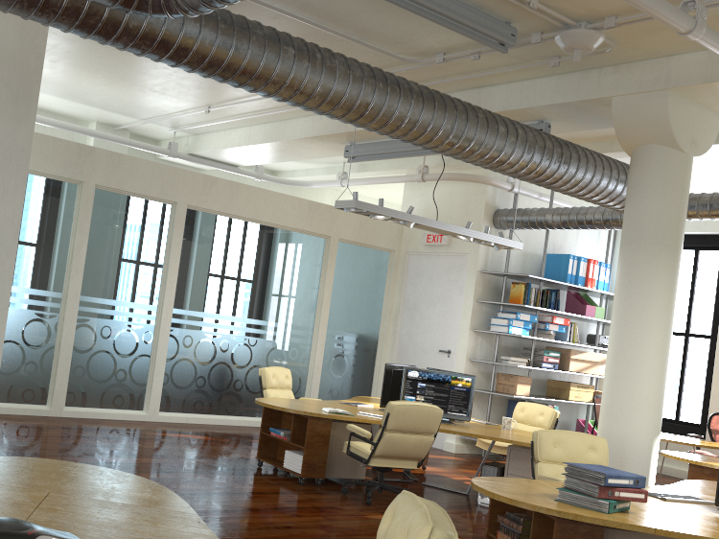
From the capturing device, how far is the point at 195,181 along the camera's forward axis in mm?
11667

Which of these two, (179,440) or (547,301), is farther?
(547,301)

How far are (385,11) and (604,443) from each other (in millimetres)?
4108

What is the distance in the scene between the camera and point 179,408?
11723 mm

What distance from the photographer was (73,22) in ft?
17.6

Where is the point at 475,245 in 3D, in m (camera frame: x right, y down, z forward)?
(1.70, -0.37, 13.72)

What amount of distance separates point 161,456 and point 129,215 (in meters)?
3.67

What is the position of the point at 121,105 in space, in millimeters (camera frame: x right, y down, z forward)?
(-3436, -2427, 12094)

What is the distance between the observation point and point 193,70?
6176mm

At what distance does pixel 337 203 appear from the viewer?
30.7ft

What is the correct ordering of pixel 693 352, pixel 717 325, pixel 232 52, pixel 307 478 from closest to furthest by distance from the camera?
pixel 232 52, pixel 307 478, pixel 717 325, pixel 693 352

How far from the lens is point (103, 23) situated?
5444mm

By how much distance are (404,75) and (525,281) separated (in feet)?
18.3

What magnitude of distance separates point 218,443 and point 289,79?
5.34m

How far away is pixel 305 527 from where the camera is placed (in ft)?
22.3

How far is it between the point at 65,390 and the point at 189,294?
229 centimetres

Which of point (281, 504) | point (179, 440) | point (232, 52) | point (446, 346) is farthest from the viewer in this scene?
point (446, 346)

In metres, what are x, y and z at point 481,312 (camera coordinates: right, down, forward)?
(1.80, 0.65, 13.76)

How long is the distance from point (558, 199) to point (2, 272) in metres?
9.24

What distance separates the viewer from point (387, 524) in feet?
10.8

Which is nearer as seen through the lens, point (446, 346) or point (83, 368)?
point (83, 368)

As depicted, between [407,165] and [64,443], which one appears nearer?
[64,443]

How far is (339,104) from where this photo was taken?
7.02 metres
